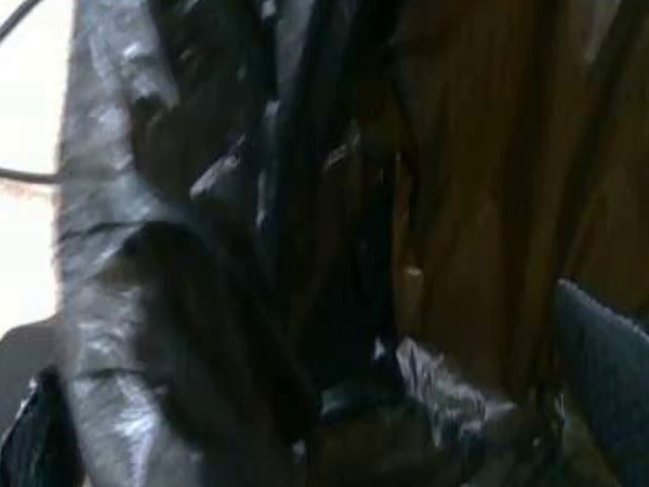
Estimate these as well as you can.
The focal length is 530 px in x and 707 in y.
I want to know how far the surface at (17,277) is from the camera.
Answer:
~39 centimeters
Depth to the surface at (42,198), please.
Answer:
~42 centimeters
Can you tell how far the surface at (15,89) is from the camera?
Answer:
~45 centimeters
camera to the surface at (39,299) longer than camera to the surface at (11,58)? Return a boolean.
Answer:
false
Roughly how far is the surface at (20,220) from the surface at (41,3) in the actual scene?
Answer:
~17 centimeters
